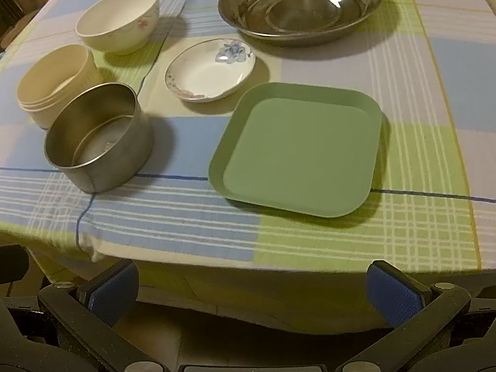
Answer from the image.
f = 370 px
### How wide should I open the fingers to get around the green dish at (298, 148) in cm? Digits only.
14.2

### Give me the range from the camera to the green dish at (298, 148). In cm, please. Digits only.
33.5

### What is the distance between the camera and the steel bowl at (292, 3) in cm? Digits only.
47.5

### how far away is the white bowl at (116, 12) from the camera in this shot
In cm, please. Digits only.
49.9

